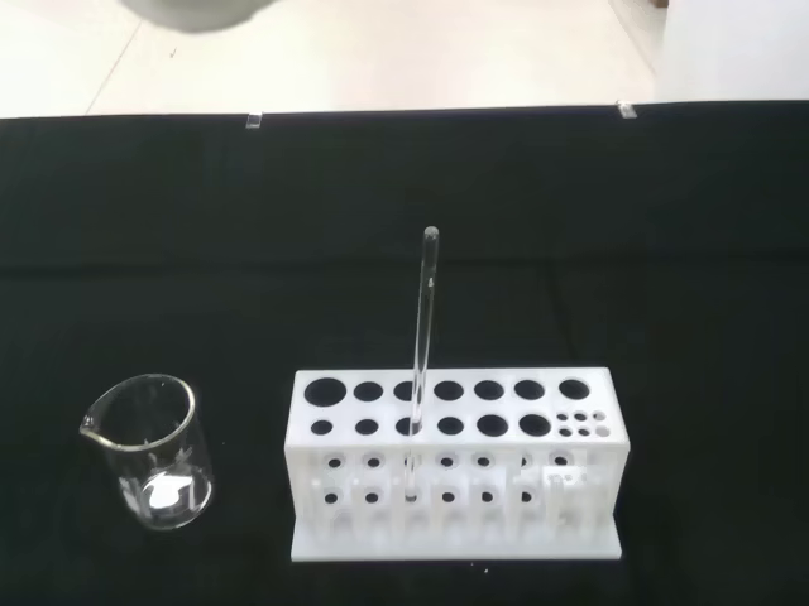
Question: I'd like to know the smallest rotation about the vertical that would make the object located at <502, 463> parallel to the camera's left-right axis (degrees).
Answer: Approximately 1 degree.

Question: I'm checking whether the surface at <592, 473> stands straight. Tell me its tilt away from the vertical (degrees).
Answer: Approximately 3 degrees.

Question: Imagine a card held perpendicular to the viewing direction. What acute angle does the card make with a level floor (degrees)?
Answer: Approximately 49 degrees.

